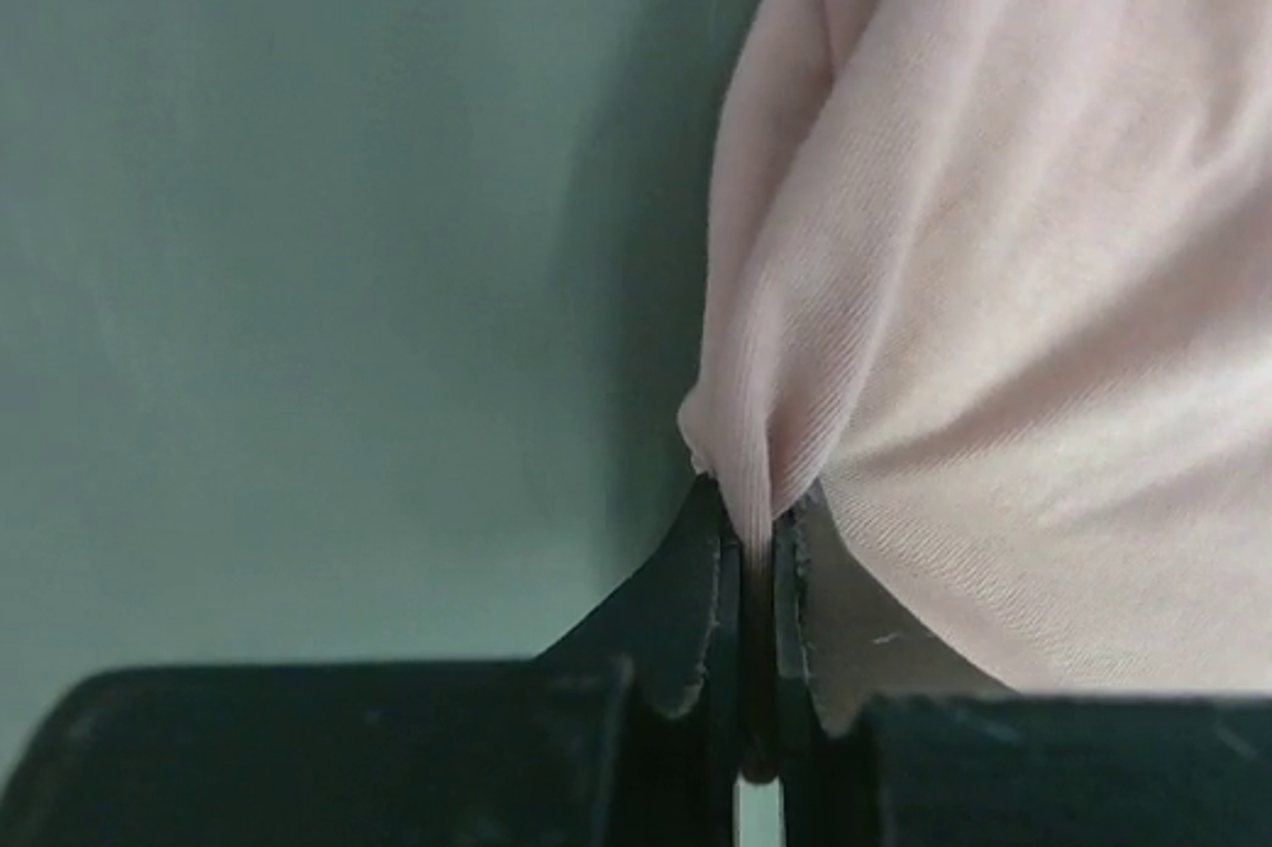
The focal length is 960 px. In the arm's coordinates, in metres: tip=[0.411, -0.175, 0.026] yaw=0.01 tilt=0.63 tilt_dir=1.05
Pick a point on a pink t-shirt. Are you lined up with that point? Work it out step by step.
Pink t-shirt: at (1134, 228)
Where the gripper would land if lowered vertically: (744, 476)
Offset right in the picture ≈ 0.053 m
Offset up in the picture ≈ 0.041 m
Picture right, in the arm's axes = (cos(yaw), sin(yaw)) = (cos(0.01), sin(0.01)) = (1.000, 0.010)
Picture up, in the arm's axes = (-sin(yaw), cos(yaw)) = (-0.010, 1.000)
Move = offset right × picture right + offset up × picture up = 0.053 × (1.000, 0.010) + 0.041 × (-0.010, 1.000) = (0.053, 0.042) m
Target = tip + move = (0.411, -0.175) + (0.053, 0.042) = (0.464, -0.133) m
Length of the move = √(0.053² + 0.042²) = 0.068 m
Lined up (within 0.02 m)? 0.068 ≥ 0.02, so no
